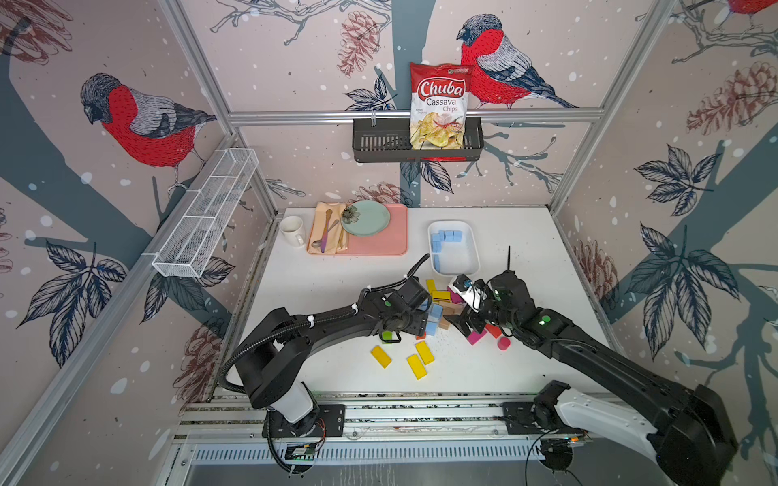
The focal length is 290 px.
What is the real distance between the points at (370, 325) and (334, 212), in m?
0.727
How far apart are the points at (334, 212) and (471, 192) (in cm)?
56.8
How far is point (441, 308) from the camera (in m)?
0.915
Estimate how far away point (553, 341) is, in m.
0.539
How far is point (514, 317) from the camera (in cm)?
60.2
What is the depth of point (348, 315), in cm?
54.5
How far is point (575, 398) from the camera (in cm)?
61.2
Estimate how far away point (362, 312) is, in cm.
56.6
